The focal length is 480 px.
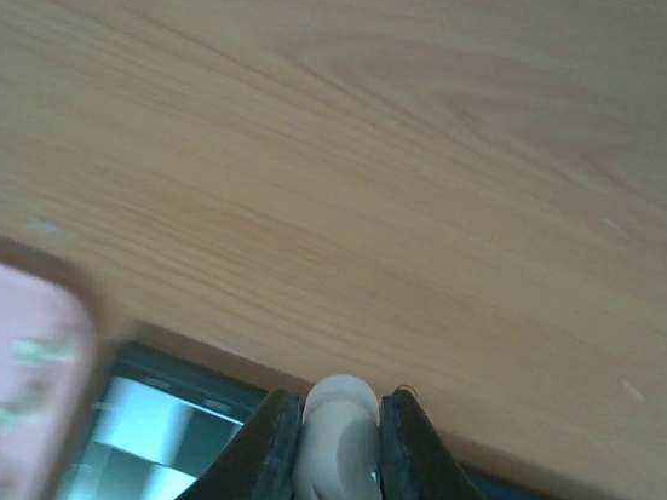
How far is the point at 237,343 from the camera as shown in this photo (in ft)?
0.813

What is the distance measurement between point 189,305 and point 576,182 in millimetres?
214

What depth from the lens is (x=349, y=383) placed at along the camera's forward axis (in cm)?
10.0

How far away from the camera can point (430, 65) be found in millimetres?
255

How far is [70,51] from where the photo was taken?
0.865 feet

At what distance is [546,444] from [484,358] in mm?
53

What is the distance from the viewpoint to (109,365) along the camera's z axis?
248 millimetres

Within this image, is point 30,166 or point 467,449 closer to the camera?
point 467,449

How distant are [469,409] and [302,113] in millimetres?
178

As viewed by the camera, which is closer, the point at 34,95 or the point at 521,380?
the point at 521,380

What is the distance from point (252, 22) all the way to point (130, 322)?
17.6 centimetres

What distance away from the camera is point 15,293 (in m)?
0.252

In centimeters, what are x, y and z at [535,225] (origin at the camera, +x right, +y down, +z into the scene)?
(10.6, -1.3, 24.6)

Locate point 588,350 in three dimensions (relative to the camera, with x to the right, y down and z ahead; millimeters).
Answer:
(131, 52, 240)

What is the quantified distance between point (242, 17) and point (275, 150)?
0.256ft

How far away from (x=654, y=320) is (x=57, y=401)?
1.022 feet

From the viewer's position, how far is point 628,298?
242 mm

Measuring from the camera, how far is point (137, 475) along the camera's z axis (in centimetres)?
22.9

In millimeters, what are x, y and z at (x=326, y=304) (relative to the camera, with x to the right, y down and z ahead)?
(-4, 28, 248)

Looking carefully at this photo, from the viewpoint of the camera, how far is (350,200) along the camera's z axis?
0.251 meters

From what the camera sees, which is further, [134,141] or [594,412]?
[134,141]
